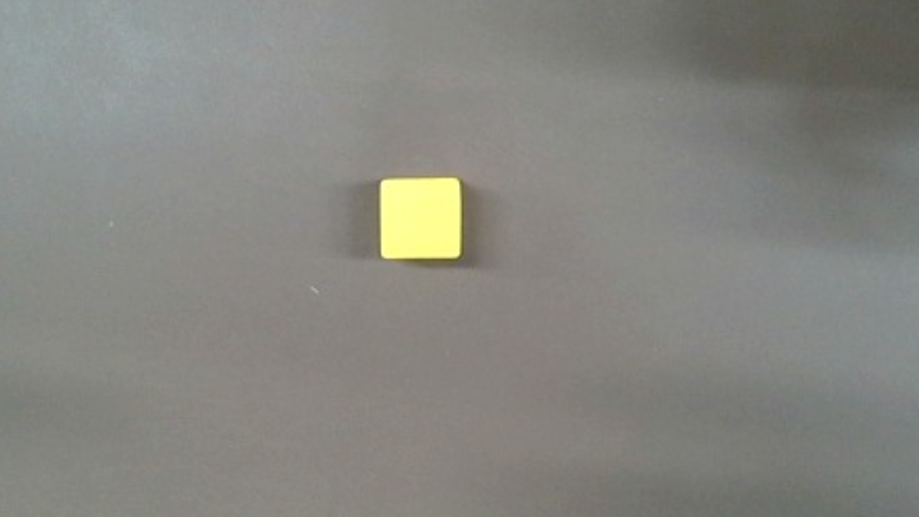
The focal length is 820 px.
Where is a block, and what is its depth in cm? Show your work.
Location: (420, 206)
Edge pixels: (380, 219), (460, 219)
Span in pixels = 460 - 380 = 80 px
True span ~ 5.0 cm
Distance = focal length * true span / span in pixels = 820 * 5.0 / 80 = 51.2 cm
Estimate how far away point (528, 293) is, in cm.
55.8
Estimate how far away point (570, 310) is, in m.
0.557
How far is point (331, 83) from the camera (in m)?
0.548
